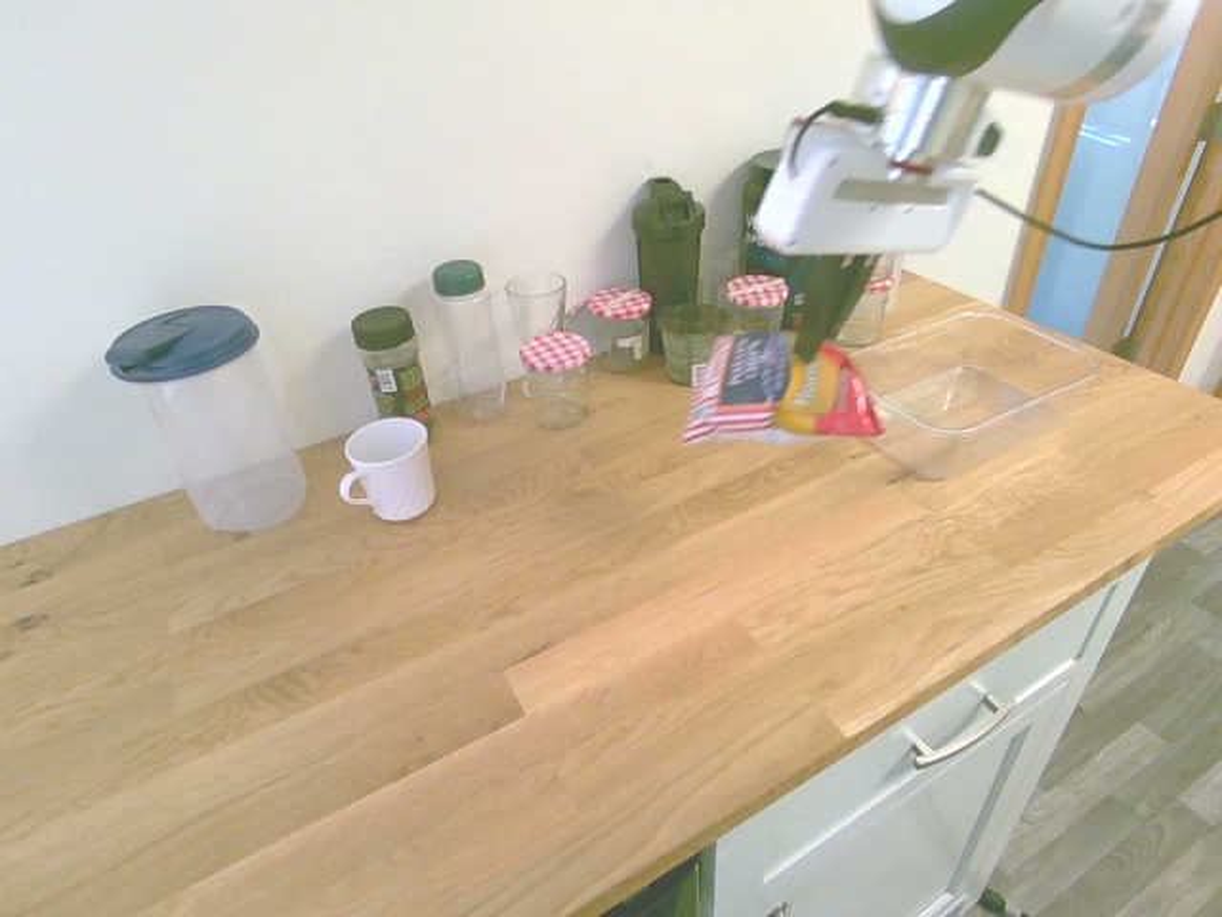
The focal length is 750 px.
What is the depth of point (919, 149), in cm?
49.9
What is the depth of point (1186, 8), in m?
0.39
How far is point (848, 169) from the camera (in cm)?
49.8
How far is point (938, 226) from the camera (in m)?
0.60
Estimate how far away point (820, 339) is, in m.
0.61
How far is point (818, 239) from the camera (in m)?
0.52
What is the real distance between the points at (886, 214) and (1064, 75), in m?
0.16
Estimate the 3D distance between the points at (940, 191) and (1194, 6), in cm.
19.1
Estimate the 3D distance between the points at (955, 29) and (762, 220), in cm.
17.4
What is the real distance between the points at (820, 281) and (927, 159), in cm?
11.1
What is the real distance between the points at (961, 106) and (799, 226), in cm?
12.5
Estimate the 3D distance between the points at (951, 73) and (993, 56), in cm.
2.0
